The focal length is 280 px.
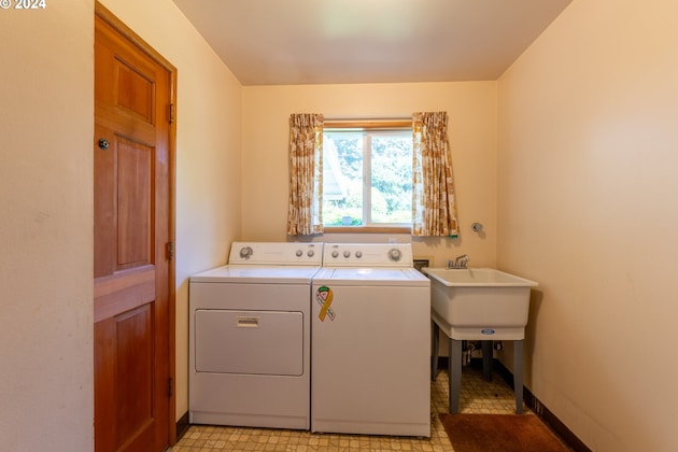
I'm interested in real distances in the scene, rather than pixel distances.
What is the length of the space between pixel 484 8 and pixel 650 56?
0.80 m

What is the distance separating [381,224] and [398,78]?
47.9 inches

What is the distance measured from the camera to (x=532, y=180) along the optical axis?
6.03ft

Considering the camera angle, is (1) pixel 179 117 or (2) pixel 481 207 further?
(2) pixel 481 207

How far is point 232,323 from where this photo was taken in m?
1.61

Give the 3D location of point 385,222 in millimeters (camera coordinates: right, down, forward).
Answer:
(419, -34, 2461)

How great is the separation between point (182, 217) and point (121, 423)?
97 centimetres

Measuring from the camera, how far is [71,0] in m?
0.71

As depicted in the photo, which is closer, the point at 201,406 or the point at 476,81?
the point at 201,406

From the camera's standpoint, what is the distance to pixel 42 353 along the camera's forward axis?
646 millimetres

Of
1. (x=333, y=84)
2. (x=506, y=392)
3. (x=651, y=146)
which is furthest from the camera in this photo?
(x=333, y=84)

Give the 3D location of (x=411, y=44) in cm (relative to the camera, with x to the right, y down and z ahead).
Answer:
(48, -121, 183)

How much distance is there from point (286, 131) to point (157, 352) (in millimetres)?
1840

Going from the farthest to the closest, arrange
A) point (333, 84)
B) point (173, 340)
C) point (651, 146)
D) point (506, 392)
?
point (333, 84)
point (506, 392)
point (173, 340)
point (651, 146)

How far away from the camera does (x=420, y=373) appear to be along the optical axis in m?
1.53

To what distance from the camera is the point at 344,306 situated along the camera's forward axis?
5.13ft

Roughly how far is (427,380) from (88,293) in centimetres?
155

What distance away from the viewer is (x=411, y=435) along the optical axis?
156 cm

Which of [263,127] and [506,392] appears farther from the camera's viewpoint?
[263,127]

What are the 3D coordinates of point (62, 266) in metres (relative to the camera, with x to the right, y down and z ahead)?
(-0.68, 0.10, 0.69)

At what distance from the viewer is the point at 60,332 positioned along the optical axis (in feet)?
2.26

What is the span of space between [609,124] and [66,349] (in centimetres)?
216

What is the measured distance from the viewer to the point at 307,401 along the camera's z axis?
5.23 ft
